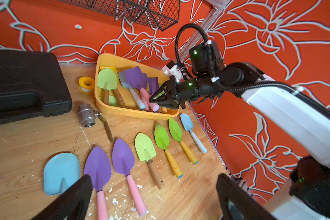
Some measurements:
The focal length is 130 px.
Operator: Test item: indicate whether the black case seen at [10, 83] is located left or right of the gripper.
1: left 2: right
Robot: 1
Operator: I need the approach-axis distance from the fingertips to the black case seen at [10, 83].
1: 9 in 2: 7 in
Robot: 1
